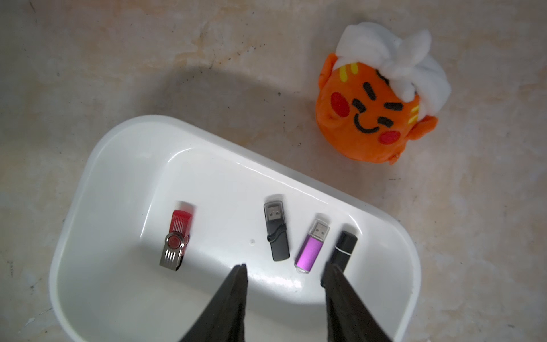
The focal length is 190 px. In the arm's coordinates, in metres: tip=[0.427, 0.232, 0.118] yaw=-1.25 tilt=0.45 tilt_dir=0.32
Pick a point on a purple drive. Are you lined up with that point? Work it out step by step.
Purple drive: pixel (308, 253)
Spot straight below the gripper: (279, 221)
Gap right in the image ~ 0.029 m
Gap up in the image ~ -0.030 m
Image right, in the arm's axes = (cos(yaw), sin(yaw)) = (cos(-1.25), sin(-1.25)) = (0.315, -0.949)
Image up, in the arm's axes = (-sin(yaw), cos(yaw)) = (0.949, 0.315)
Move = gap right * image right + gap up * image up = 0.029 * (0.315, -0.949) + (-0.030) * (0.949, 0.315) = (-0.019, -0.037) m
Goal = tip + move = (0.427, 0.232) + (-0.019, -0.037) = (0.408, 0.195) m
Distance to move = sqrt((-0.019)**2 + (-0.037)**2) = 0.042 m
Lined up (within 0.02 m)? 0.042 >= 0.02, so no
